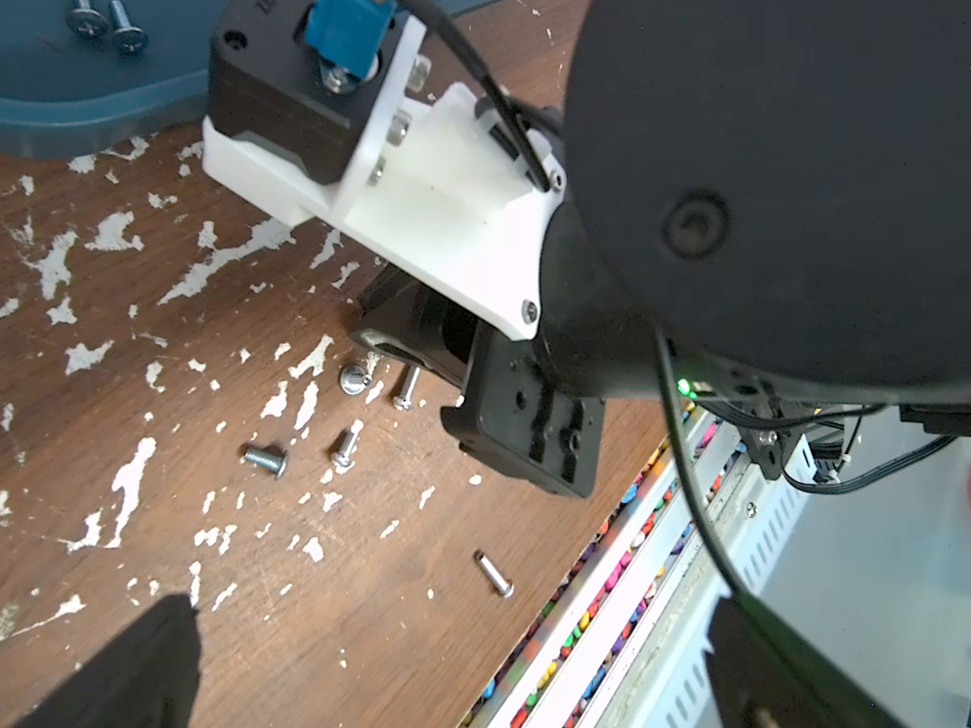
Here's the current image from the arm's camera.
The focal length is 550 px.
gripper has to go left to reach the small silver screw near (259, 456)? True or false?
=> true
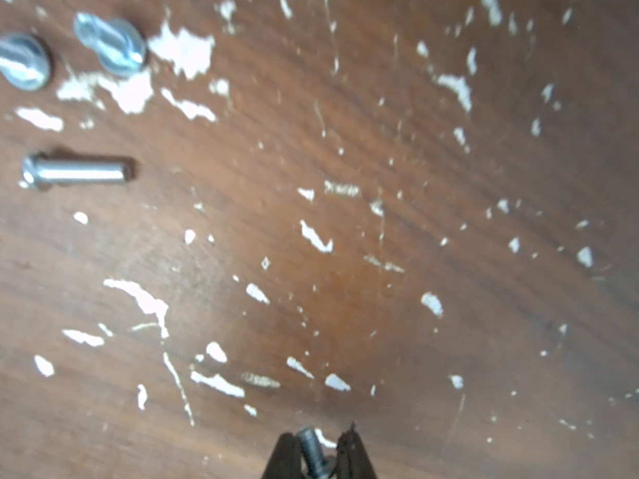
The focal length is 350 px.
gripper has to go left to reach the screw near (110, 38)? True or false?
=> true
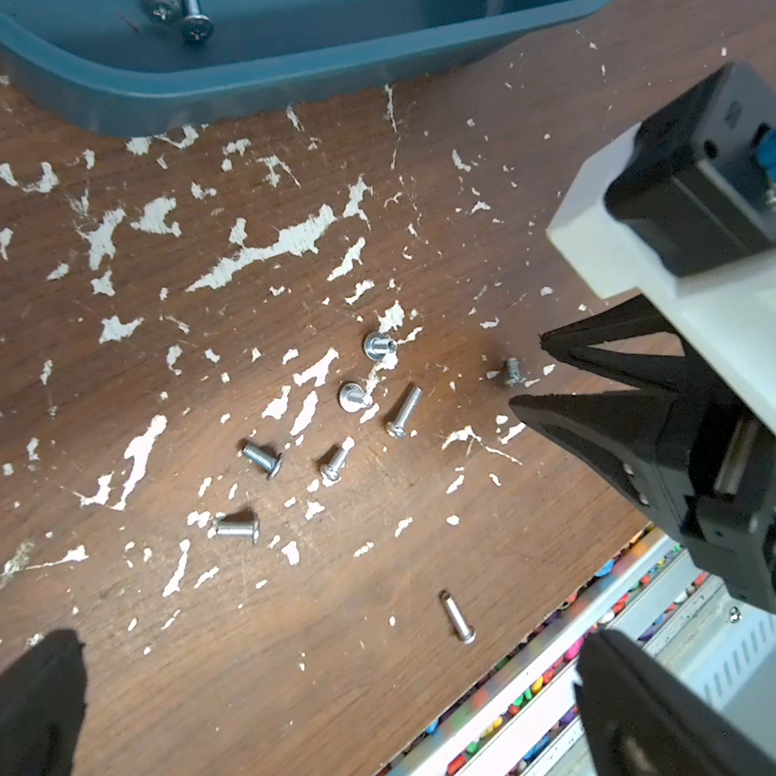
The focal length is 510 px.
gripper has to go left to reach the short screw near (270, 462)? True or false?
=> true
